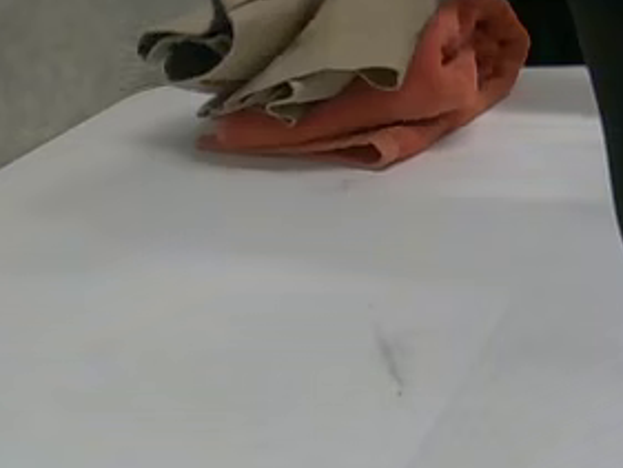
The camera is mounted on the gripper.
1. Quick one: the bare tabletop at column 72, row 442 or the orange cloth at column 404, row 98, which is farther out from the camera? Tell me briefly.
The orange cloth, it's more distant.
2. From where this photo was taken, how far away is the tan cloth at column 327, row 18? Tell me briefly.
It's 59 centimetres away.
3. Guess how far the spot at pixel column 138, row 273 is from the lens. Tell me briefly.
Estimated at 54 centimetres.
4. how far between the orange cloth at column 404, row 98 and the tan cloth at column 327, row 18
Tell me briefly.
8 centimetres or so.
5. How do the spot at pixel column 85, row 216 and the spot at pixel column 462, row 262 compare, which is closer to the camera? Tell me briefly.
That's the spot at pixel column 462, row 262.
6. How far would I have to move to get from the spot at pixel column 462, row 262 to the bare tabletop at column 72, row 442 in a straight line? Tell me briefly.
~22 centimetres
